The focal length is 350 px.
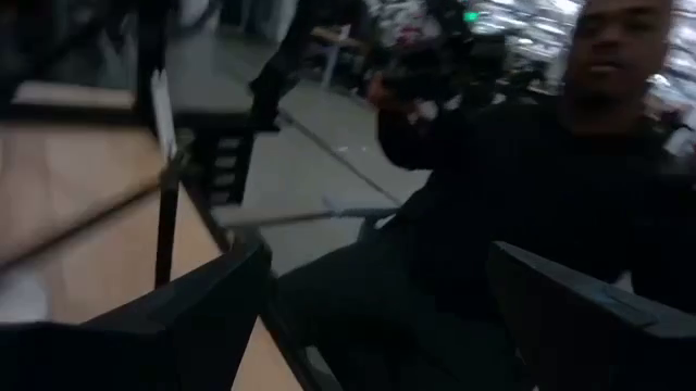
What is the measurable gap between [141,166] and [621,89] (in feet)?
2.447

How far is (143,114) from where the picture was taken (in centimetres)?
64.4

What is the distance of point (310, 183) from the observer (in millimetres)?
2498

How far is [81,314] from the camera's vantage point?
0.305 metres

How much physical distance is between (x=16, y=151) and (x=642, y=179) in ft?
2.959

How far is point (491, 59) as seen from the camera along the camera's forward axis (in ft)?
1.875

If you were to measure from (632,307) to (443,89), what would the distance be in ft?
1.874

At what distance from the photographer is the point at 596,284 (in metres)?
0.076

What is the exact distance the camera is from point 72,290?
0.323 meters

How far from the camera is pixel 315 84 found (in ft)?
17.020

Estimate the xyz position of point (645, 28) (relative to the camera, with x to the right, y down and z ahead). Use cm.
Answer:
(42.1, -24.3, 49.8)

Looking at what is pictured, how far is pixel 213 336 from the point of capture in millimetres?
74

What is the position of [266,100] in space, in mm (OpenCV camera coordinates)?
(-185, -217, 779)

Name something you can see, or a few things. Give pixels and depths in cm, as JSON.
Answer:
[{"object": "table", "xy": [96, 203], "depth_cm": 43.9}, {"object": "person", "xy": [566, 185], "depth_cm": 57.6}]

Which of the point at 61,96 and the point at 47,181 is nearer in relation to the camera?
the point at 47,181

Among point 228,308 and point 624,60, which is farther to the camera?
point 624,60

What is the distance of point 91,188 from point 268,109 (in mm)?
409

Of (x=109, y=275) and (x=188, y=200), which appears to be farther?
(x=188, y=200)
